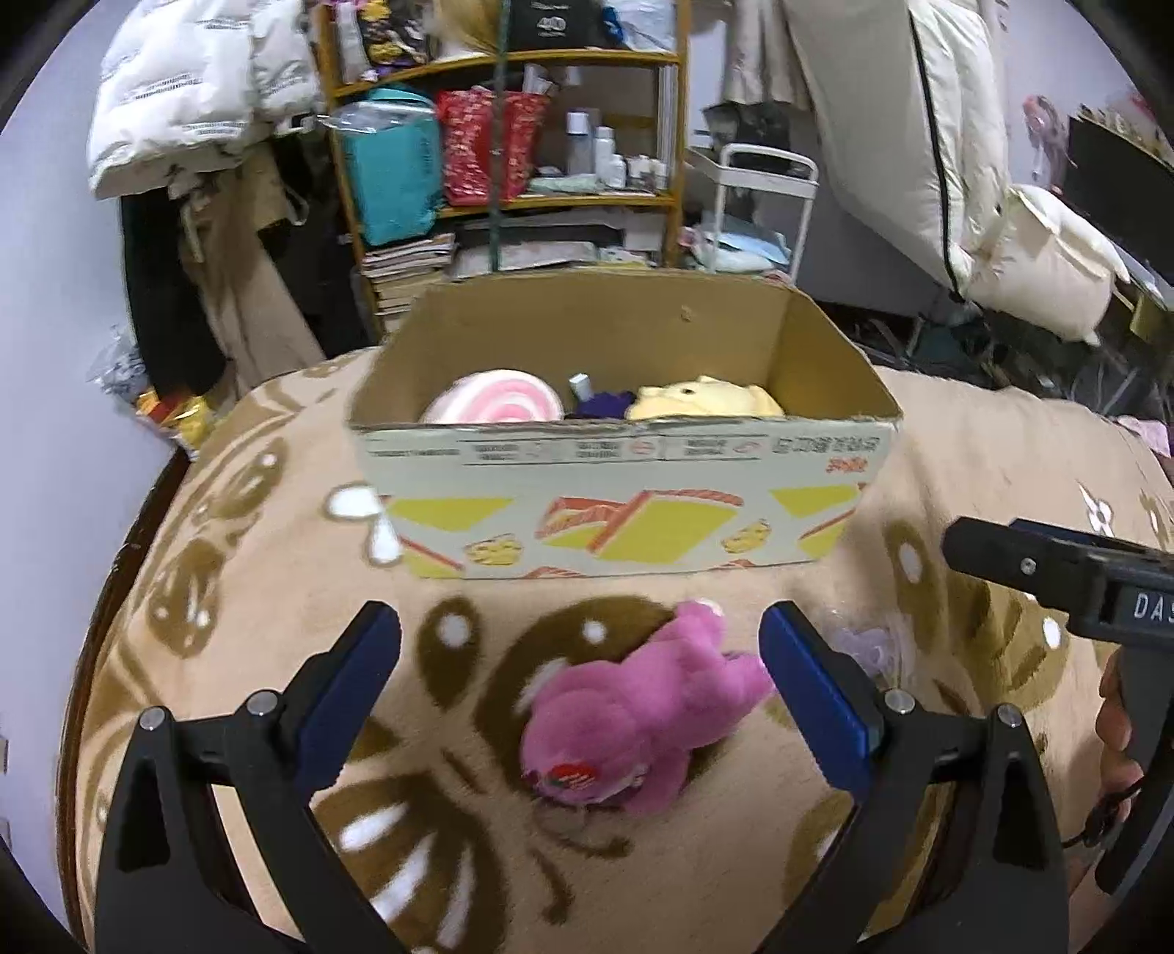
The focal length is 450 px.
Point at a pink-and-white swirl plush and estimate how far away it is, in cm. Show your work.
Location: (500, 401)
Endpoints: (436, 399), (556, 394)
Size in the image = sqrt((556 - 436)^2 + (399 - 394)^2) = 120 px
Real size ≈ 6.2 cm
Distance = focal length * real size / size in the image = 450 * 6.2 / 120 = 23.2 cm
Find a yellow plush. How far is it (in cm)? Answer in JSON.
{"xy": [705, 401], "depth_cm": 25.5}
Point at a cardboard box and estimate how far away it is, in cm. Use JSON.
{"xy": [624, 507], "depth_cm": 19.5}
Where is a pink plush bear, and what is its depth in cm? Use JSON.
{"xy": [632, 716], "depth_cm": 16.0}
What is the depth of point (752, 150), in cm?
58.1
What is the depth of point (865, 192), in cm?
62.6
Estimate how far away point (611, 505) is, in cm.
19.4
